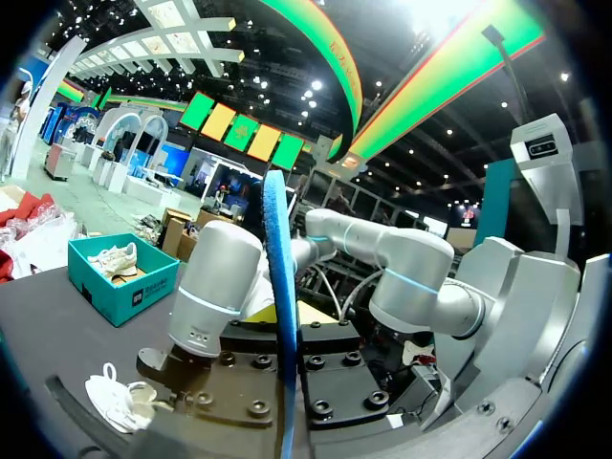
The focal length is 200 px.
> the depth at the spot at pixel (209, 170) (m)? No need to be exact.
6.5 m
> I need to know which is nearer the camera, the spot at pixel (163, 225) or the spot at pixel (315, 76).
The spot at pixel (163, 225)
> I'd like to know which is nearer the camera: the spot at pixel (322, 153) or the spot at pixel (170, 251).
The spot at pixel (170, 251)
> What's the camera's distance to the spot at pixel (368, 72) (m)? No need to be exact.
3.7 m
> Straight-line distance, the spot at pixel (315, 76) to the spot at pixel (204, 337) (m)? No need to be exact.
5.9 m
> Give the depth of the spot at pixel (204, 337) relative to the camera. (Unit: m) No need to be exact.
0.2 m
